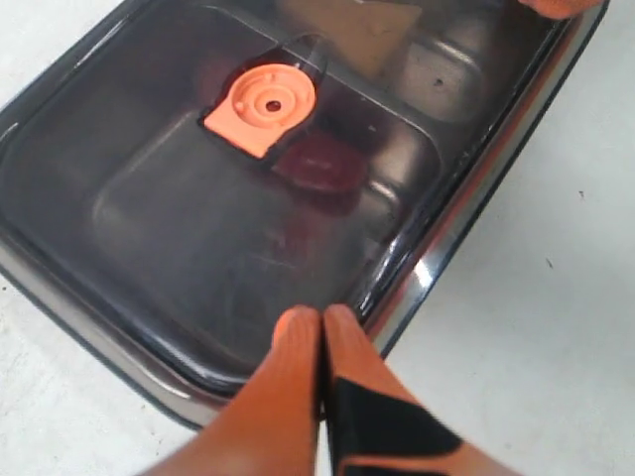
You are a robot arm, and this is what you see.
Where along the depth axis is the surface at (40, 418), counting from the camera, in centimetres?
about 19.6 centimetres
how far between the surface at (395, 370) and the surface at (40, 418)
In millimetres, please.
about 143 millimetres
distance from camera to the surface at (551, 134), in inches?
about 9.4 inches
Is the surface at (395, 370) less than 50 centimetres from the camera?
yes
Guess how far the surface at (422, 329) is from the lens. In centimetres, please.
about 20.3 centimetres
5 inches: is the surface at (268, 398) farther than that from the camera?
no
